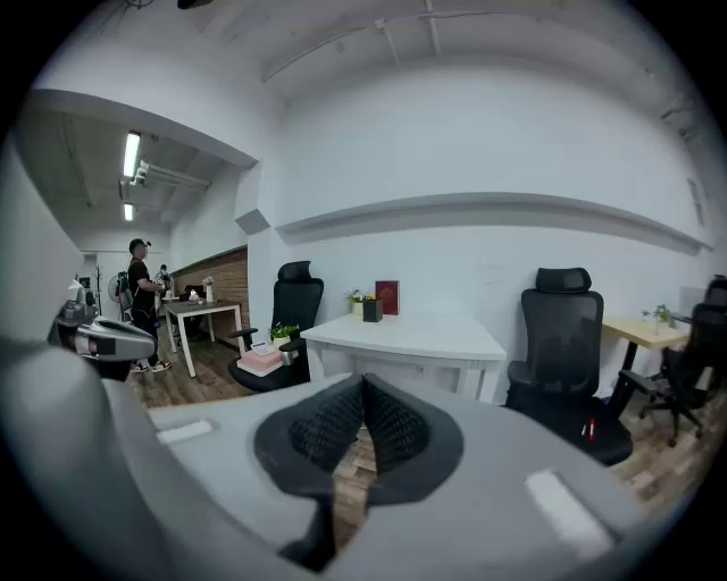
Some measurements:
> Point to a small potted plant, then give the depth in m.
column 354, row 299, 1.140 m
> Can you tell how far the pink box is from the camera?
0.897 m
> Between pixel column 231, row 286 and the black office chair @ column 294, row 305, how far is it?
1.530 m
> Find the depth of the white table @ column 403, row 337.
0.662 m
